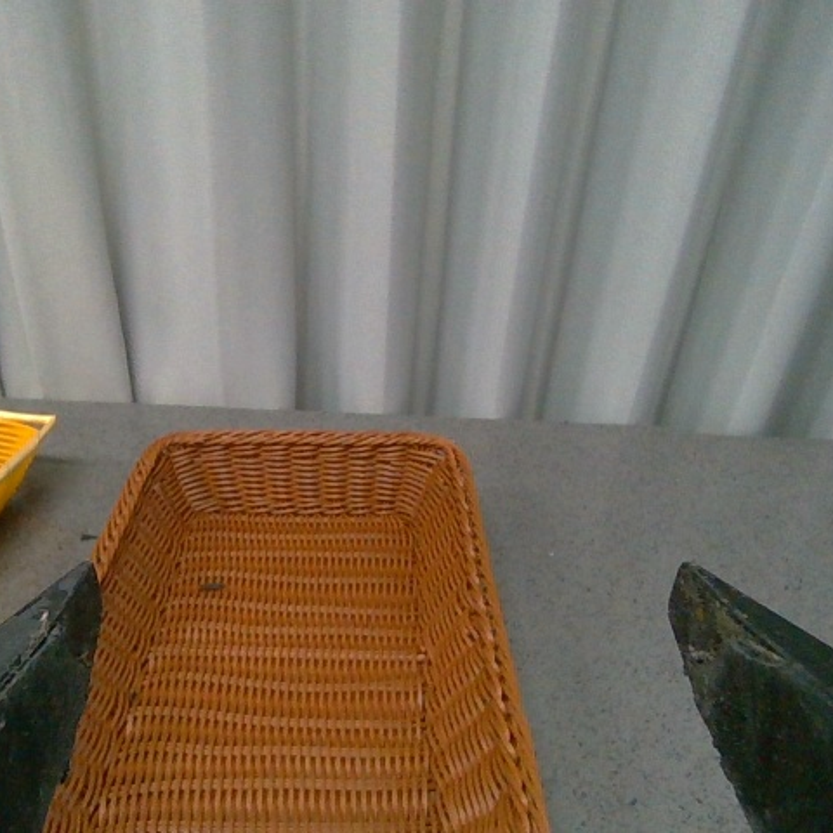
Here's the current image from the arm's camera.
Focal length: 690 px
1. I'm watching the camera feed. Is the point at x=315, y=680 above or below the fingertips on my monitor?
below
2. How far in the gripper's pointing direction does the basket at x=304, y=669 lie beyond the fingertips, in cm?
~20.7 cm
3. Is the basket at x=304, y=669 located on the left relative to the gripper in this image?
yep
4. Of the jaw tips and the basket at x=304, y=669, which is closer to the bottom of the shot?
the basket at x=304, y=669
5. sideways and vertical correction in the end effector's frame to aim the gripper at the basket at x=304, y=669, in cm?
left: 1.5 cm and down: 26.1 cm
